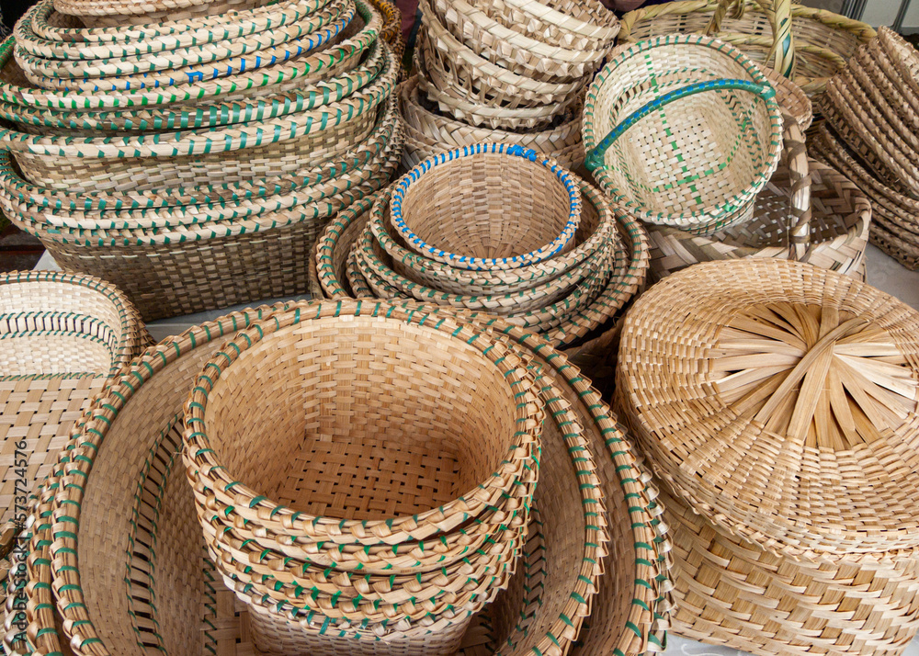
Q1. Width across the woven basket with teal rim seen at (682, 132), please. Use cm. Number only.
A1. 23.0

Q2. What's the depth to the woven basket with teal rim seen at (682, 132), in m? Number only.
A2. 0.963

